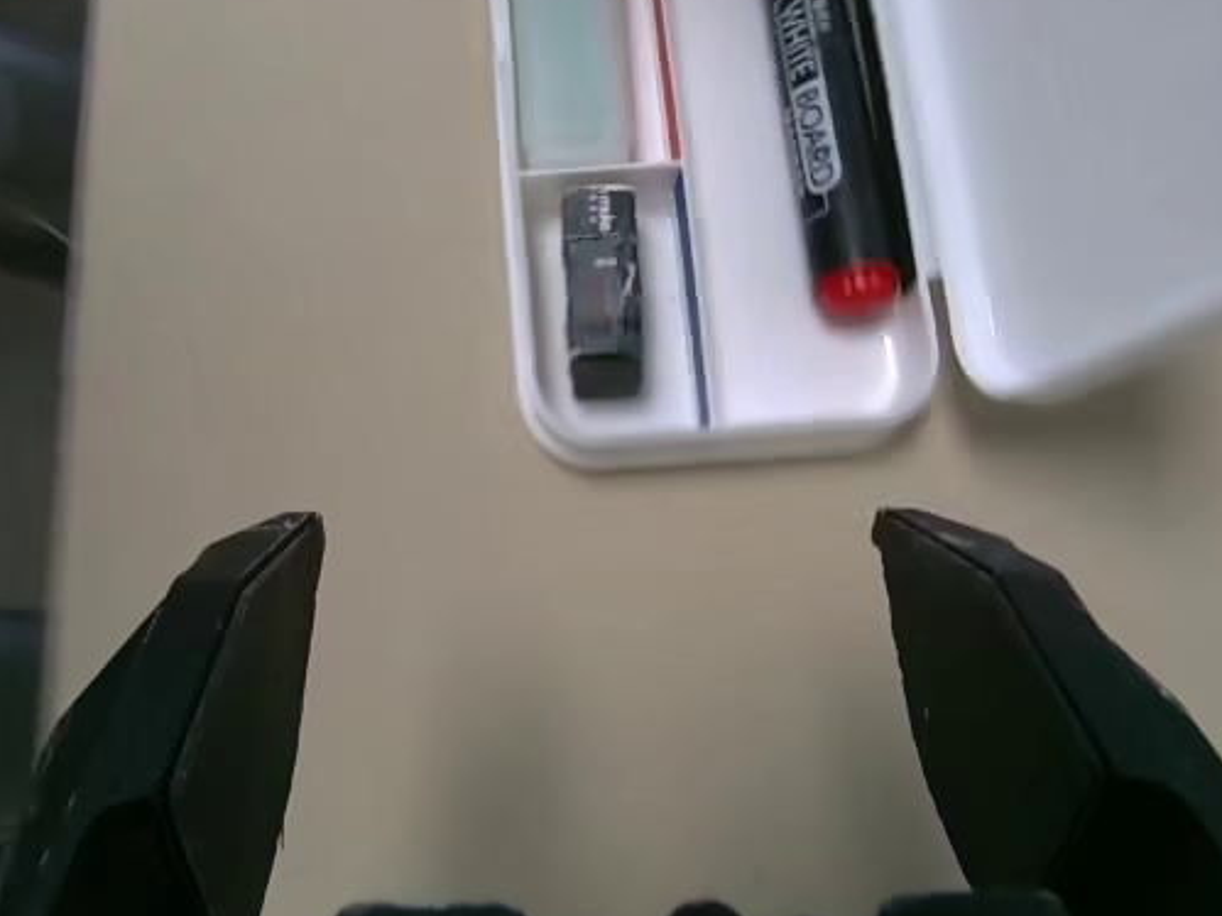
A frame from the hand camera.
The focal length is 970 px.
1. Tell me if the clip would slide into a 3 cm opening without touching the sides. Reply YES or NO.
YES
